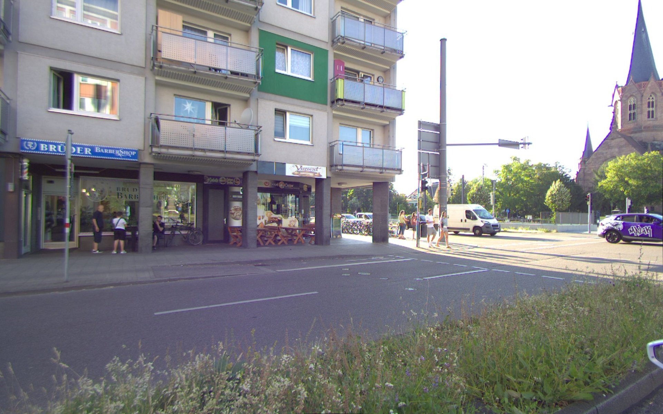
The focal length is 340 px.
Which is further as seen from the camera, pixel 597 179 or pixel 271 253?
pixel 597 179

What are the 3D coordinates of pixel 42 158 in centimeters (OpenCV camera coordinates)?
(-1009, -171, 1178)

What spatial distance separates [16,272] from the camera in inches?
319

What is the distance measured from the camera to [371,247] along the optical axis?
1490cm

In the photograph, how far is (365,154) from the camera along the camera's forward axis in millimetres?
15952

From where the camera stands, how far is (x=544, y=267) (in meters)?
9.40

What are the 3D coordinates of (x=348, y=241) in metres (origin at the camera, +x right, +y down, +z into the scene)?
(0.68, 1.48, 16.39)

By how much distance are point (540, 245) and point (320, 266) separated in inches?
479

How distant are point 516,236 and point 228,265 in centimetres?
1922

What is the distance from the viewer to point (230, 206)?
53.7 feet

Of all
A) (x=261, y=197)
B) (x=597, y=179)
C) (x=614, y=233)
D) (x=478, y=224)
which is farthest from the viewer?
(x=597, y=179)

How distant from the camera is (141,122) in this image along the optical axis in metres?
11.8

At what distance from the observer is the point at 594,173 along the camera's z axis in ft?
261

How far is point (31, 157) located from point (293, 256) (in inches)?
372

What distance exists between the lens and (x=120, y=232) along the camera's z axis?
11964 millimetres

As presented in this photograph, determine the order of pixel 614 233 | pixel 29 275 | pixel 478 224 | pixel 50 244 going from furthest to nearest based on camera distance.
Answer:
1. pixel 478 224
2. pixel 614 233
3. pixel 50 244
4. pixel 29 275

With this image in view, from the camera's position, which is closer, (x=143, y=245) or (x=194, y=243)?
(x=143, y=245)

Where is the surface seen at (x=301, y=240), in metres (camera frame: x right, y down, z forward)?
(-1.58, 1.45, 16.71)

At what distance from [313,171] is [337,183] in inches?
235

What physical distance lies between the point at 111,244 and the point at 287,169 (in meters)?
7.02

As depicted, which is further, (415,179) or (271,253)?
(415,179)

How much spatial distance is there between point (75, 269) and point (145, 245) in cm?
343

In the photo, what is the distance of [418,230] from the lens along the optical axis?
53.7 ft
